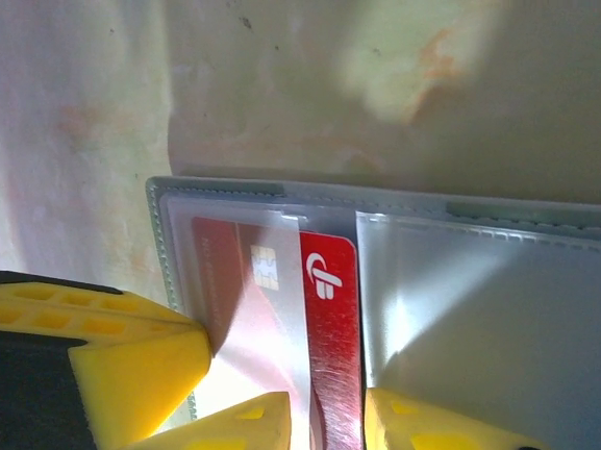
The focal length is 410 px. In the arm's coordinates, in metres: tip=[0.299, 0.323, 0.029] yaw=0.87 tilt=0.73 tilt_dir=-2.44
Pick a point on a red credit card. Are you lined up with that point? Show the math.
Red credit card: pixel (332, 314)
Spot straight below the gripper: (344, 395)
Error right in the image ≈ -0.003 m
Error up in the image ≈ 0.021 m
Image right, in the arm's axes = (cos(yaw), sin(yaw)) = (cos(0.87), sin(0.87)) = (0.645, 0.764)
Image up, in the arm's axes = (-sin(yaw), cos(yaw)) = (-0.764, 0.645)
Move = error right × image right + error up × image up = -0.003 × (0.645, 0.764) + 0.021 × (-0.764, 0.645) = (-0.018, 0.011) m
Target = tip + move = (0.299, 0.323) + (-0.018, 0.011) = (0.281, 0.334) m
Length of the move = √((-0.018)² + 0.011²) = 0.021 m
Lined up (within 0.02 m)? 0.021 ≥ 0.02, so no
